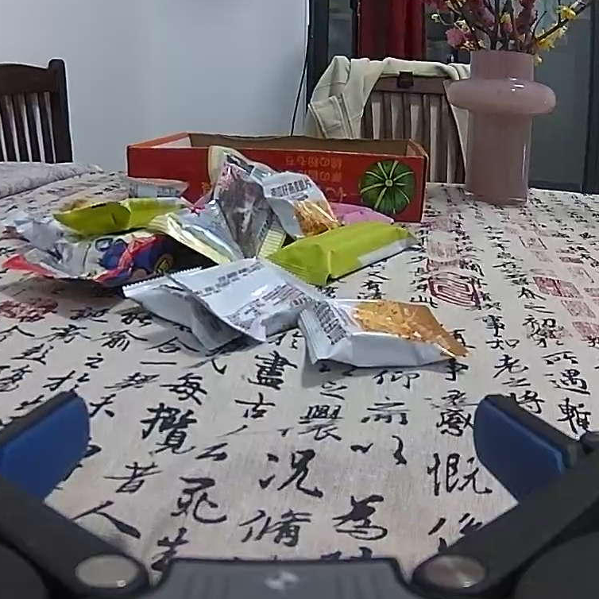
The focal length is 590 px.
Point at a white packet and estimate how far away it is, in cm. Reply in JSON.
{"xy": [362, 333], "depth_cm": 28.1}
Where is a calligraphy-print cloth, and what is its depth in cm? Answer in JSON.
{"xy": [248, 451], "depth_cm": 21.5}
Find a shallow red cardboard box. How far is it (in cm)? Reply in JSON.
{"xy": [367, 171], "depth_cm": 60.5}
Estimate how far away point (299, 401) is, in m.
0.257
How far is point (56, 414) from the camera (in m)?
0.113
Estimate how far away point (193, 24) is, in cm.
206.9
